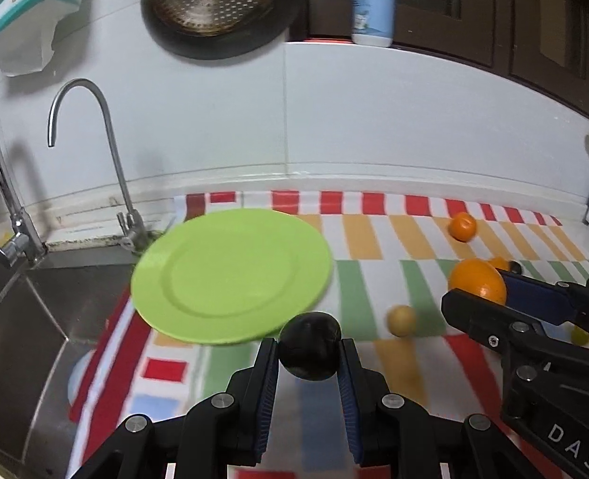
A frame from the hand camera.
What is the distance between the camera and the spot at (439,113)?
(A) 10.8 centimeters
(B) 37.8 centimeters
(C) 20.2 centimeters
B
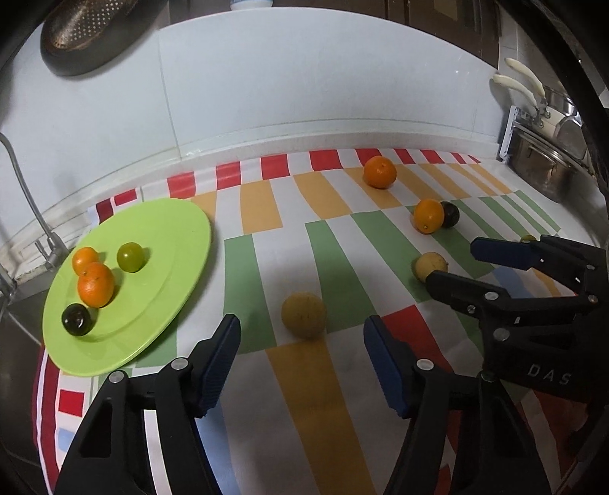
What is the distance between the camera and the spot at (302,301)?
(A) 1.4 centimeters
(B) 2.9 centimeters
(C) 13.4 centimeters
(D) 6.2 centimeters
C
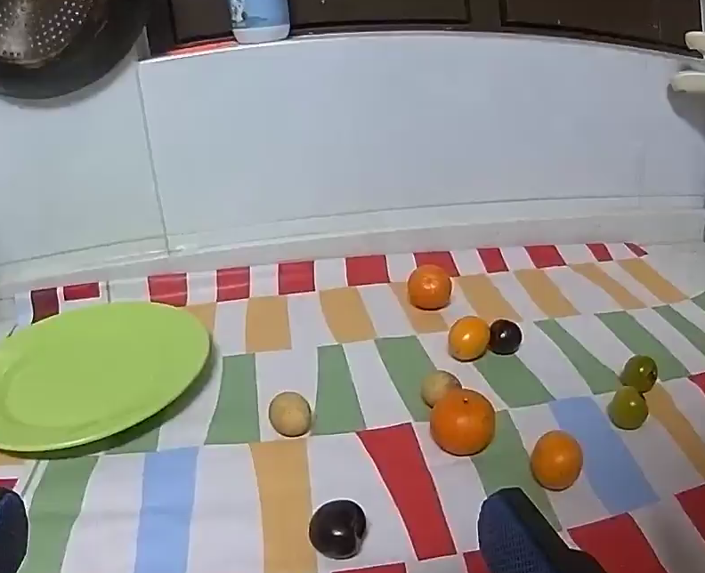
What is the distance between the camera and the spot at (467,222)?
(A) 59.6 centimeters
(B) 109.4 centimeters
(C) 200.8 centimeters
A
